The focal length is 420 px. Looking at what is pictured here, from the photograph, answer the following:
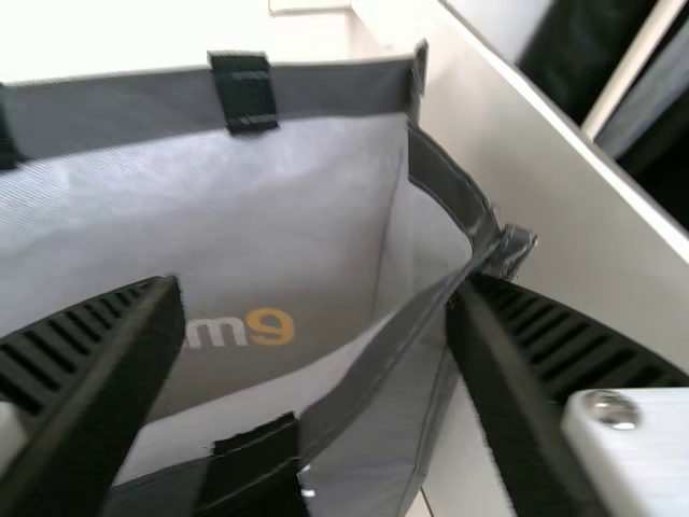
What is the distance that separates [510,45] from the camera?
2.101 ft

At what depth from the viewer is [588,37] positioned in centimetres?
57.1

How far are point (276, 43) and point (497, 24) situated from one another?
40.5 centimetres

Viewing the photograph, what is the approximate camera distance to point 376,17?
0.320 m

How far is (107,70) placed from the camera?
12.87 inches

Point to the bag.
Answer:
[270, 215]

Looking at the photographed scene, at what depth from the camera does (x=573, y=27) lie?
581 mm

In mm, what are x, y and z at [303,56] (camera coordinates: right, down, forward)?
(-37, -177, 370)

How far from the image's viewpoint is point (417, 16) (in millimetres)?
275

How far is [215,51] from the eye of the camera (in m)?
0.341

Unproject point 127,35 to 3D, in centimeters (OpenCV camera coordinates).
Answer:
(-16.2, -16.5, 31.1)

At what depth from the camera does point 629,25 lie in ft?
1.736
